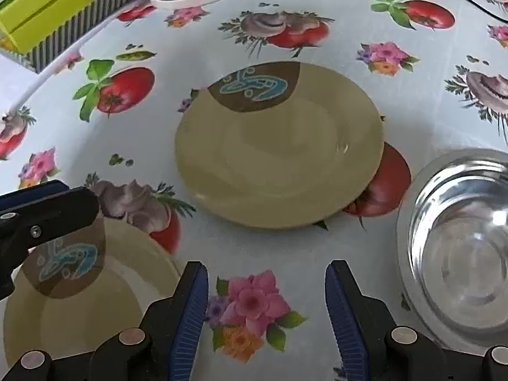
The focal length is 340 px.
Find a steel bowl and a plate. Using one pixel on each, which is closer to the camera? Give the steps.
Steel bowl: pixel (488, 236), depth ≈ 18.9 cm
Plate: pixel (281, 143), depth ≈ 24.9 cm
Depths: 18.9 < 24.9
Answer: steel bowl
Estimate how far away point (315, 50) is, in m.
0.310
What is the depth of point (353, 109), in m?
0.244
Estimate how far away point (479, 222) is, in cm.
19.5
